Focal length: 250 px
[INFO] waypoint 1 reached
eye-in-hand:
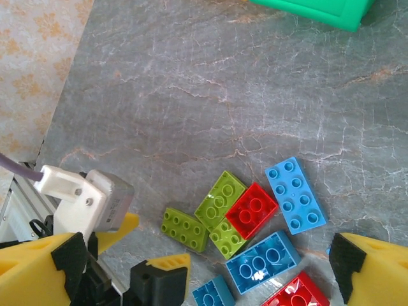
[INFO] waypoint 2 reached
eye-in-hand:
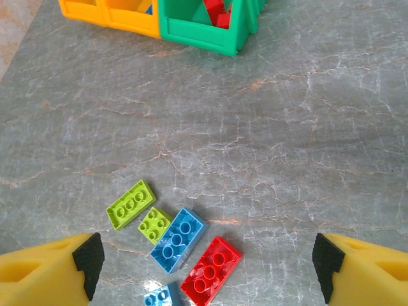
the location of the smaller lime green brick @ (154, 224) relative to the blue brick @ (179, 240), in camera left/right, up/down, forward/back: 3.0 centimeters left, 1.5 centimeters up and 1.0 centimeters forward
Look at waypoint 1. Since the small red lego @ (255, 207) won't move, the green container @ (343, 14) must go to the left in the image to meet it.
